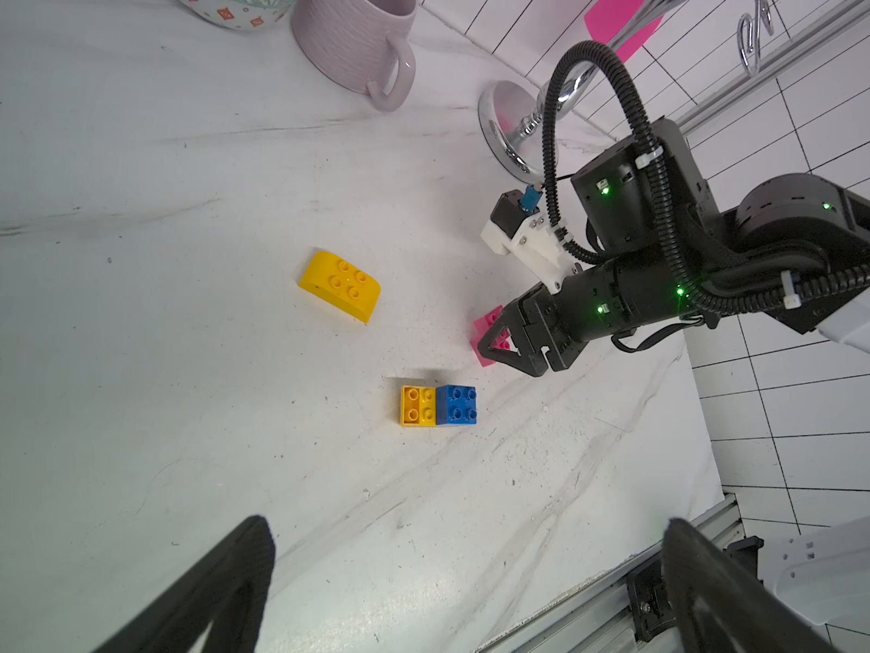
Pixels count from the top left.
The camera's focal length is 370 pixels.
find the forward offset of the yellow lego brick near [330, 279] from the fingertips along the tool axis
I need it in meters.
0.220 meters.

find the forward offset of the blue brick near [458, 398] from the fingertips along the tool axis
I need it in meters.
0.200 meters.

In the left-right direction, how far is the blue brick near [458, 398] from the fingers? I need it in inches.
Left: 0.4 inches.

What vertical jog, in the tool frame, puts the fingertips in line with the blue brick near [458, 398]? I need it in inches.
Down: 4.3 inches.

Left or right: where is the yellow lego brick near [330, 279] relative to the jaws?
Left.

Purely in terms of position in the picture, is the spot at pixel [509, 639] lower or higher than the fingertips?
Lower.

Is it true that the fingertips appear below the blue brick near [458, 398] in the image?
Yes.

